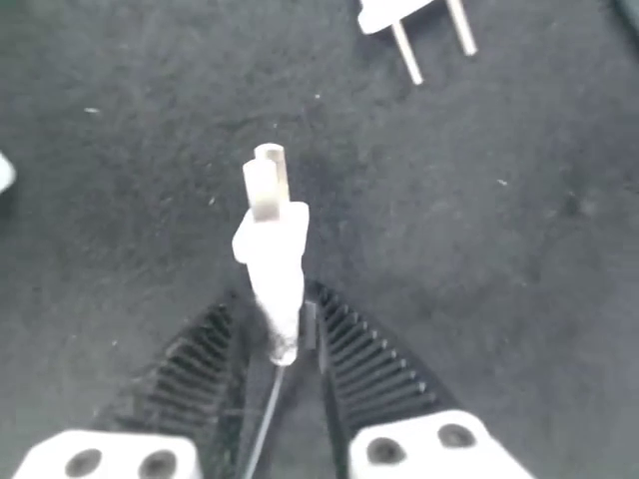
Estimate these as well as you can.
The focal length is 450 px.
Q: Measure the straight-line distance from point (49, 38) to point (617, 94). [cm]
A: 13.7 centimeters.
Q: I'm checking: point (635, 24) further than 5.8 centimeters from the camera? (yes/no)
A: Yes.
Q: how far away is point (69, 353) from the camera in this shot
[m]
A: 0.138 meters.
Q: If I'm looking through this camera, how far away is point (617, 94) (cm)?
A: 11.4 centimeters.
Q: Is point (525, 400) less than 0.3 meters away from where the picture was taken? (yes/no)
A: Yes.
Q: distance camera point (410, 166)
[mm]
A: 119 millimeters.
